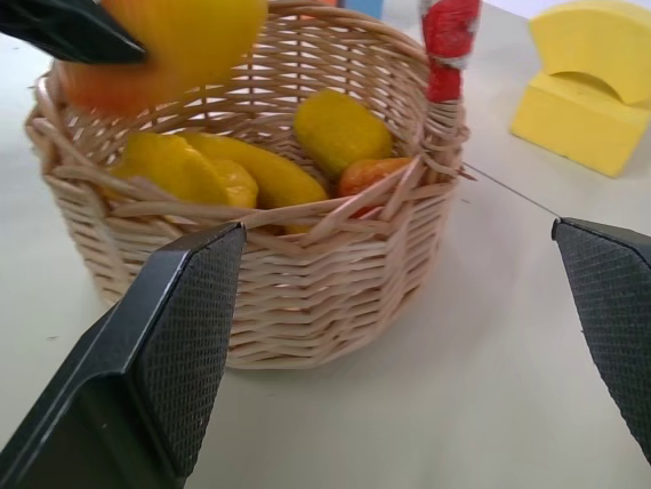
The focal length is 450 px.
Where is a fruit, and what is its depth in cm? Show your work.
Position in the image: (338, 131)
Opposite edges: (314, 161), (366, 108)
Apparent span = √((366 − 314)² + (161 − 108)²) = 74 px
Physical span ≈ 4.7 cm
Depth = focal length × physical span / apparent span = 450 × 4.7 / 74 = 28.6 cm
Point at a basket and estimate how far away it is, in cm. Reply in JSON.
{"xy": [323, 289], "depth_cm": 16.2}
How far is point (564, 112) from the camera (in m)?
0.37
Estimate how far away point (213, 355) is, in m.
0.08
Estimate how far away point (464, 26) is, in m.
0.14
